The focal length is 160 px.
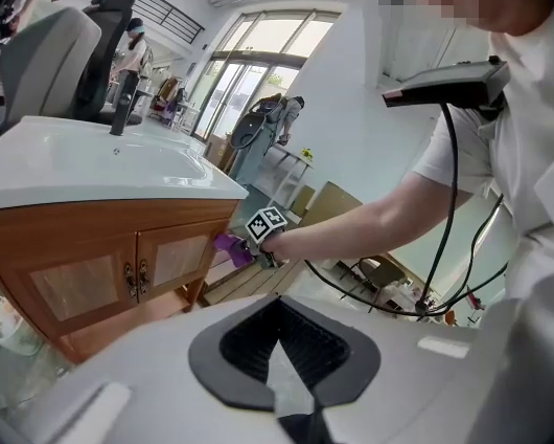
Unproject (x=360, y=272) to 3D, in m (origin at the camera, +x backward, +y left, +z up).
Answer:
(-2.237, -1.292, -0.795)

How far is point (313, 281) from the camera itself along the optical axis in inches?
69.00

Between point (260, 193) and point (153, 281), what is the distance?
89.03 inches

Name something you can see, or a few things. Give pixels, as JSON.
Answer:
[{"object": "cabinet doors", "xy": [90, 268]}]

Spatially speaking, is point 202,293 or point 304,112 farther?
point 304,112

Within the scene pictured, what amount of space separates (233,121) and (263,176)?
199.9 cm

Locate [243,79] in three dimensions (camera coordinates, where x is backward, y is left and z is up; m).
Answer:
(-3.111, 0.860, 3.631)

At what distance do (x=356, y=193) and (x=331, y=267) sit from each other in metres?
1.19

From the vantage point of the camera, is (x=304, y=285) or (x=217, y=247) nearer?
(x=217, y=247)

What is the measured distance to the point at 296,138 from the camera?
2491 mm

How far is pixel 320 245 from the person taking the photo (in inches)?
12.98

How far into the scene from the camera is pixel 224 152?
225.4 centimetres

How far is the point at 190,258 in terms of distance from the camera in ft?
1.55

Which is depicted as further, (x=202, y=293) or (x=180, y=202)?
(x=202, y=293)

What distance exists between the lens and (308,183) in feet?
8.29

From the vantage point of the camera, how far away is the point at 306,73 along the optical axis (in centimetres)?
219.7

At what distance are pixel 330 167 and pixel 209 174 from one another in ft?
7.51

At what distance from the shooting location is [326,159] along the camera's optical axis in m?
2.35
